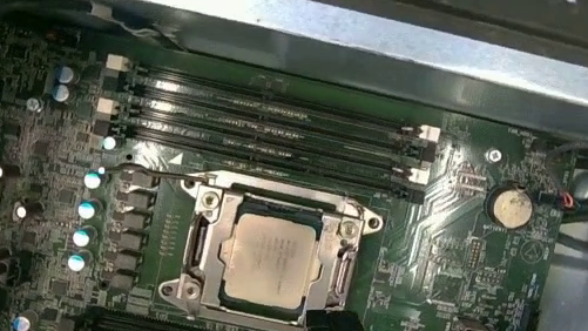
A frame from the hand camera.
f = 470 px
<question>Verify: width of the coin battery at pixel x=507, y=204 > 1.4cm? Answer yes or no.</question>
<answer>yes</answer>
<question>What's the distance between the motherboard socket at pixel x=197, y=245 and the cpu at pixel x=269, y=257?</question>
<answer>3.6cm</answer>
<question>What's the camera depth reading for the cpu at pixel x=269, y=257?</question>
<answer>23.0cm</answer>
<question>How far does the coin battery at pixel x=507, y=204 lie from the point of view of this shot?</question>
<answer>23.5cm</answer>
